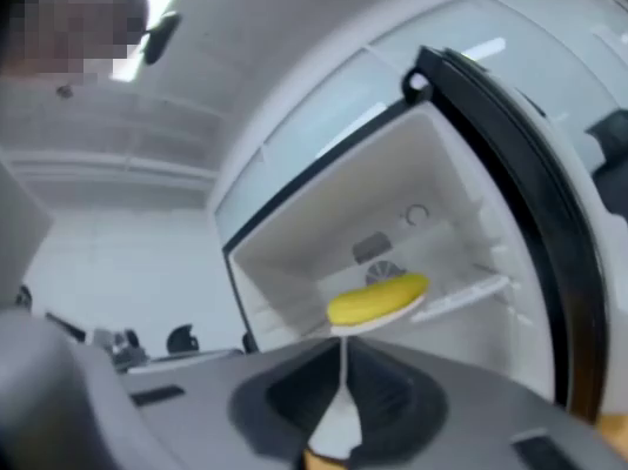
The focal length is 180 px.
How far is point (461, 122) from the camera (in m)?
0.110
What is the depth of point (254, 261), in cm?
31.4
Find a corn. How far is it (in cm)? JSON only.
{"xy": [376, 300], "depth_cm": 22.8}
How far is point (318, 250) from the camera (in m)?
0.422
